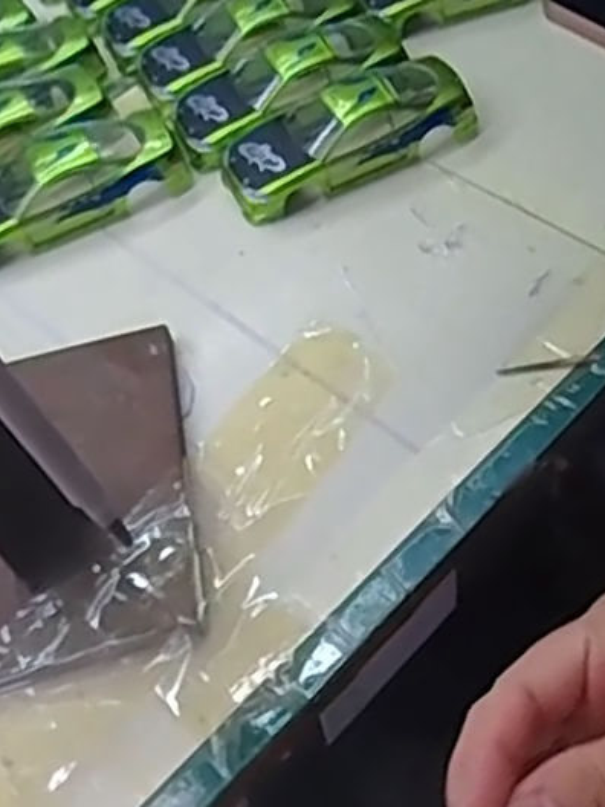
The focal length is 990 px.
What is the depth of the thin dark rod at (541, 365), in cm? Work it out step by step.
Opposite edges: (496, 370), (599, 358)
Real size ≈ 4.4 cm
Size in pixels = √((599 - 496)² + (370 - 358)²) = 104 px
Distance from the camera = focal length × real size / size in pixels = 990 × 4.4 / 104 = 41.9 cm
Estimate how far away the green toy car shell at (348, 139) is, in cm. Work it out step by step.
Opposite edges: (225, 185), (465, 84)
Real size ≈ 13.2 cm
Size in pixels = √((465 - 225)² + (185 - 84)²) = 260 px
Distance from the camera = focal length × real size / size in pixels = 990 × 13.2 / 260 = 50.3 cm
